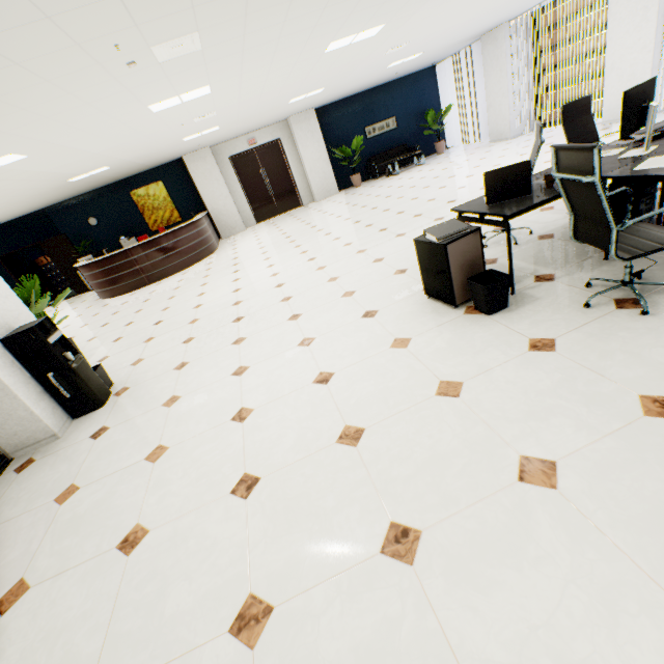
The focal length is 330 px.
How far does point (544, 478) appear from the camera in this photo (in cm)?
159

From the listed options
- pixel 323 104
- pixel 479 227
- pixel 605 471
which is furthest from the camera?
pixel 323 104

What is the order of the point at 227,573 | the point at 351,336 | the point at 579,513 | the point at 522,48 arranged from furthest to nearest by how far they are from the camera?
the point at 522,48 → the point at 351,336 → the point at 227,573 → the point at 579,513

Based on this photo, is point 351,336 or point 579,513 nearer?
point 579,513

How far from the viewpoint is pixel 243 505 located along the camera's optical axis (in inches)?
79.4

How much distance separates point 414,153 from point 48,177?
36.2ft

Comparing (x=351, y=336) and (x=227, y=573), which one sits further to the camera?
(x=351, y=336)

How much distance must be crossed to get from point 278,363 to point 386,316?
120cm

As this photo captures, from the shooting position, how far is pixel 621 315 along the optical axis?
2.35 meters

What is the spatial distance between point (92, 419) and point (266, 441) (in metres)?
2.42

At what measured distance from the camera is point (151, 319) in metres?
6.32

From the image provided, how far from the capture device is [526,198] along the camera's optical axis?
112 inches

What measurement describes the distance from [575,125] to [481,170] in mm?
4329

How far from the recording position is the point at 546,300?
279 cm

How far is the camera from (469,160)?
9977 millimetres

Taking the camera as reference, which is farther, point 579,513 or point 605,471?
point 605,471

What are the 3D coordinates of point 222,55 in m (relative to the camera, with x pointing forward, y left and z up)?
(4.11, 1.35, 3.42)

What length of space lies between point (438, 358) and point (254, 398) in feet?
5.27

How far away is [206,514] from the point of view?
6.73 ft

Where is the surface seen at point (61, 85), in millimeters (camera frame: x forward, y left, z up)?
(3334, 2714, 2474)

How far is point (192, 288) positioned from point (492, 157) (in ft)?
28.5

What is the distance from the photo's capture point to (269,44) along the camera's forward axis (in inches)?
170

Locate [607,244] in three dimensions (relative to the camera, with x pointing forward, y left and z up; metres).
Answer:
(2.18, -1.81, 0.57)
